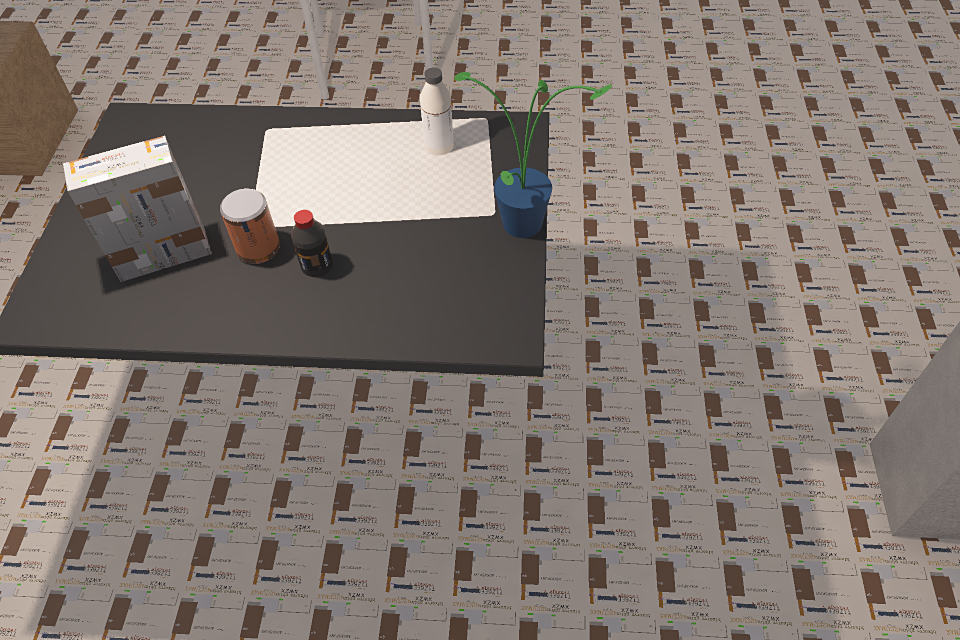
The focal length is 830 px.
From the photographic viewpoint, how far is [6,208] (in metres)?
2.648

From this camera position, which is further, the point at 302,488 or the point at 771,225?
the point at 771,225

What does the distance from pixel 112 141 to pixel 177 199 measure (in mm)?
404

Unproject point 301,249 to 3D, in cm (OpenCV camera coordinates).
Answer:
(-28.4, -11.2, 131.6)

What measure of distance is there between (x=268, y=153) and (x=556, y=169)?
132.3 centimetres

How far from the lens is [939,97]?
9.384 feet

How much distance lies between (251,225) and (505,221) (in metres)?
0.414

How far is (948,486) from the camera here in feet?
5.608

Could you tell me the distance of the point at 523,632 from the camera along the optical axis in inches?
71.49

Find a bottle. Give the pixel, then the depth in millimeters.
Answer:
(311, 245), 1308 millimeters

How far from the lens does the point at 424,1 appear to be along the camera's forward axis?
2.697m

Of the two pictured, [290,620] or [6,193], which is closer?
[290,620]

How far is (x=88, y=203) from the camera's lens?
1235 mm

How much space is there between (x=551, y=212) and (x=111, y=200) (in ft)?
5.084

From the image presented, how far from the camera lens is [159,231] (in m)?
1.325

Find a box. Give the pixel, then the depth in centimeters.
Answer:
(137, 208), 127.6 centimeters

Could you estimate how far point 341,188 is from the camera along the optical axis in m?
1.491

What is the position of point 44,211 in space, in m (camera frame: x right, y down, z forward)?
(-1.389, -0.346, 2.635)

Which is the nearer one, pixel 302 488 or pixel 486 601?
pixel 486 601
